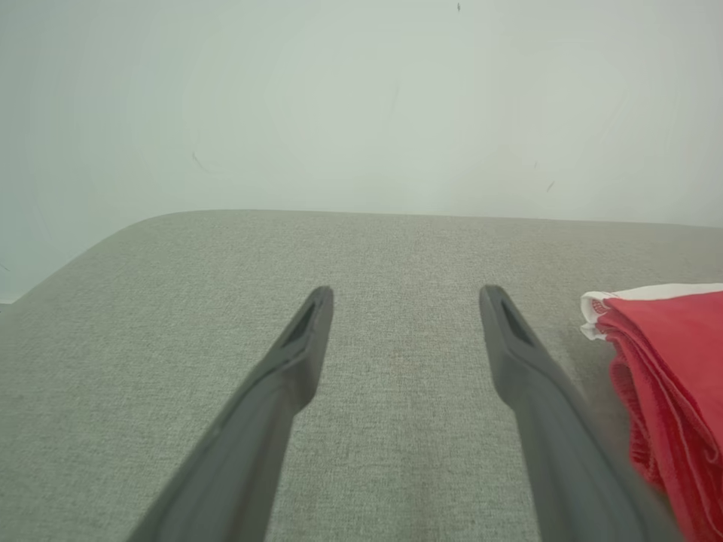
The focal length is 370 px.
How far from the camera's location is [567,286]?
299 mm

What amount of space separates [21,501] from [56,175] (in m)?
0.670

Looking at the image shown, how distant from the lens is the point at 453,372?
227mm

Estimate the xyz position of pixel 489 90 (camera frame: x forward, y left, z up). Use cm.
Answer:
(55.3, -19.9, 28.2)

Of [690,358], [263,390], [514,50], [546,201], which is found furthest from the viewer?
[546,201]

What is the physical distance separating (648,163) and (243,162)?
0.692m

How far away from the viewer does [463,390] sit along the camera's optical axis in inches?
8.47

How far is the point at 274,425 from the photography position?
0.071 meters

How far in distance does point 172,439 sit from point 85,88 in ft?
2.087

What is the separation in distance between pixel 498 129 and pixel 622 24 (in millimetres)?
225

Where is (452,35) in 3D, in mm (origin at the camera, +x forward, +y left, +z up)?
(526, -132, 345)

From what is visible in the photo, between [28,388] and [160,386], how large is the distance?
9.0 centimetres

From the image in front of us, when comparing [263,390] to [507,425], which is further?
[507,425]

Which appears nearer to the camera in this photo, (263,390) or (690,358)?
(263,390)

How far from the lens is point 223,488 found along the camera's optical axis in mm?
57

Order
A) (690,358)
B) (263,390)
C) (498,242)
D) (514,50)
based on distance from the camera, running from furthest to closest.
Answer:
(514,50), (498,242), (690,358), (263,390)

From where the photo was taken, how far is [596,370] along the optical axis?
0.722ft

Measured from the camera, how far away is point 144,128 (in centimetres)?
62.3

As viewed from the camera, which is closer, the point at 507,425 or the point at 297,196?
the point at 507,425

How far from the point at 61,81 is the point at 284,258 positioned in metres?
0.537

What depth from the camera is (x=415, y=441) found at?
19.3 cm

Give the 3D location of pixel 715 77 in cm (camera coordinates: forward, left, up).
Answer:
(50.3, -55.7, 31.0)

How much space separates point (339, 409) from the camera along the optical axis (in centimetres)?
21.2
